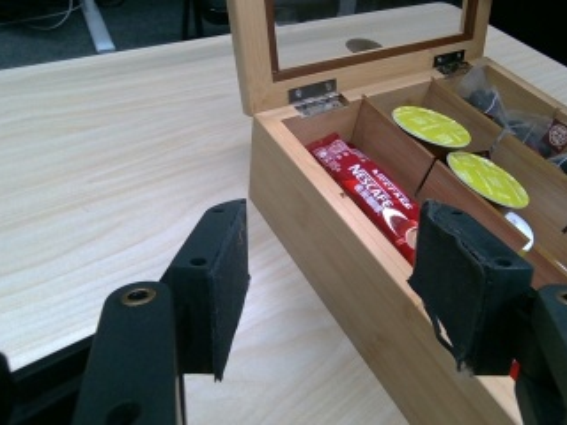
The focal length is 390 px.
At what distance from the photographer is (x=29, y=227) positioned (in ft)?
0.836

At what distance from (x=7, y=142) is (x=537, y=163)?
38.2 centimetres

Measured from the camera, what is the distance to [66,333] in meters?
0.213

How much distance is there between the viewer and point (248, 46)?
220 mm

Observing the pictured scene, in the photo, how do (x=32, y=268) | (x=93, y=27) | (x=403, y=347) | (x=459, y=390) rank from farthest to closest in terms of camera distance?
(x=93, y=27), (x=32, y=268), (x=403, y=347), (x=459, y=390)

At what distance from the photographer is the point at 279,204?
24.8 centimetres

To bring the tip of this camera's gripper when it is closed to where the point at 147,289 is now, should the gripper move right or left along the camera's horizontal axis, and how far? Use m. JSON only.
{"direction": "left", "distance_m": 0.040}

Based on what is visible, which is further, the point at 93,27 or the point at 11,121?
the point at 93,27

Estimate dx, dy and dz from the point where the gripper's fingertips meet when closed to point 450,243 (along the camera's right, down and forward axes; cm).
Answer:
(2.2, -0.1, -2.9)

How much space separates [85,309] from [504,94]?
1.125 ft

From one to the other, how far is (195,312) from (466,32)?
13.09 inches

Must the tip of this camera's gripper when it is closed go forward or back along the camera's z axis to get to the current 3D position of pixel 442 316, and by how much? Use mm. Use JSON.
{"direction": "back", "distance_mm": 24}

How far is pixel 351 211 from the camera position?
190 mm

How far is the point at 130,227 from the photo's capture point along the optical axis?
26.2cm

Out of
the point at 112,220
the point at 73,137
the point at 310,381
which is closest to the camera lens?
the point at 310,381

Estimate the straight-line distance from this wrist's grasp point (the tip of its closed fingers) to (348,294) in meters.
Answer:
0.104

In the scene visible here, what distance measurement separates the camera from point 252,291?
24.0cm

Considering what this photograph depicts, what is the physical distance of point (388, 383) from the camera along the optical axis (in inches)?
7.92

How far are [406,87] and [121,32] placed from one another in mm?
1773

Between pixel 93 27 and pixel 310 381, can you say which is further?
pixel 93 27

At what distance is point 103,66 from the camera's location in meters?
0.386

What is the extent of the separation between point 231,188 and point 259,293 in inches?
3.57

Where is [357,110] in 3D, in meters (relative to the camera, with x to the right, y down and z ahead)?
(0.051, -0.071, 0.265)

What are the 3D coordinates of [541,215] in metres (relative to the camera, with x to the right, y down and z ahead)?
(0.171, 0.002, 0.246)

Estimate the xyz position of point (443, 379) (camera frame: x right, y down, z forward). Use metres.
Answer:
(0.068, 0.071, 0.159)

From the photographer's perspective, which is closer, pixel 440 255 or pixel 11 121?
pixel 440 255

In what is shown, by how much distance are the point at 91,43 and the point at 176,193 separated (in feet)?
5.424
